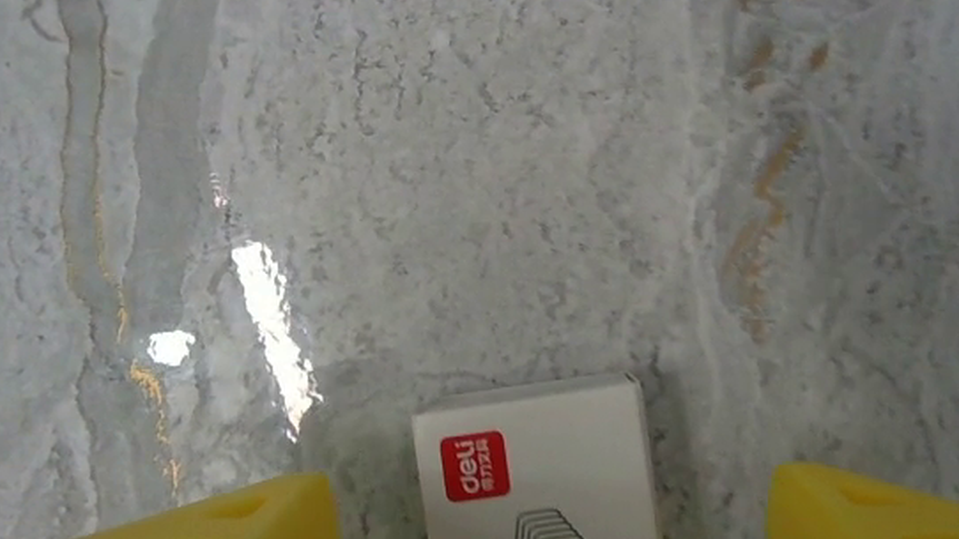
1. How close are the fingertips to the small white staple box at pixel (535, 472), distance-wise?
Roughly 0.6 cm
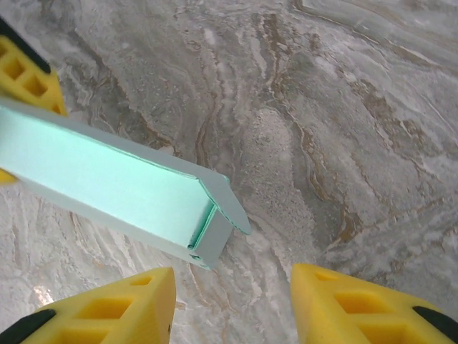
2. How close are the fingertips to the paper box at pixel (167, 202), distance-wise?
Roughly 5.8 cm
